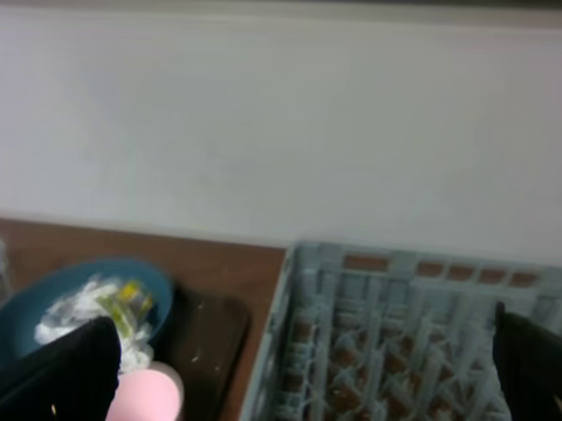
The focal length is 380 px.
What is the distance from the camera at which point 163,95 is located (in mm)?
560

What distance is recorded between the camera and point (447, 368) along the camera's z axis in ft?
1.406

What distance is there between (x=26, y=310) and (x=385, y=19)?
1.912 feet

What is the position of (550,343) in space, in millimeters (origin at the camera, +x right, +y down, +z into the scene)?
(53, 26, 71)

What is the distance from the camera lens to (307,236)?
2.087 ft

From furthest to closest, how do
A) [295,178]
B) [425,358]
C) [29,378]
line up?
1. [295,178]
2. [425,358]
3. [29,378]

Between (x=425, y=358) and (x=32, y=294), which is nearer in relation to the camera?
(x=425, y=358)

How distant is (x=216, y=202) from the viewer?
634mm

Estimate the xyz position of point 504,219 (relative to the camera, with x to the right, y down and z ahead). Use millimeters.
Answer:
(340, 13, 560)

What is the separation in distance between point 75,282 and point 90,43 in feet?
1.092

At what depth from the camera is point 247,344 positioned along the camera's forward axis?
1.559ft

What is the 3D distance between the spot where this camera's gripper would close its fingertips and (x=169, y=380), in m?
0.287

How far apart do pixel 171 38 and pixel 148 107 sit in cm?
10.8

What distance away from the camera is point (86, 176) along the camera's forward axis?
653mm

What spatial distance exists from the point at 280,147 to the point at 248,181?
7.8cm

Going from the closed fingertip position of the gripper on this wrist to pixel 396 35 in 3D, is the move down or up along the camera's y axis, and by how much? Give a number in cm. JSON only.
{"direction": "up", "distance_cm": 25.6}

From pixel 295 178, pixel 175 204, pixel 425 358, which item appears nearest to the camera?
pixel 425 358

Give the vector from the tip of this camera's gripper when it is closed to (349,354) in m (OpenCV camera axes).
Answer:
(0.079, 0.139, 0.358)

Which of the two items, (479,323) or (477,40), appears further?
(479,323)

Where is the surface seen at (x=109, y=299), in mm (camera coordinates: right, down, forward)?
(-210, 110, 475)

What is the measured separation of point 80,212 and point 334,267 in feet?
1.554

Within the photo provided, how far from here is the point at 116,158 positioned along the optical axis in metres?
0.625

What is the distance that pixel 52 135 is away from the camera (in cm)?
62.6

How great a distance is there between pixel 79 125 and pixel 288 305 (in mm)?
435

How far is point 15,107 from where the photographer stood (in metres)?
0.613

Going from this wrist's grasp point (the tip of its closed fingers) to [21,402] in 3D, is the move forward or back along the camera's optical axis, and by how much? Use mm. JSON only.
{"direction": "back", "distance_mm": 32}

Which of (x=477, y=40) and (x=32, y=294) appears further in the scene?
(x=32, y=294)
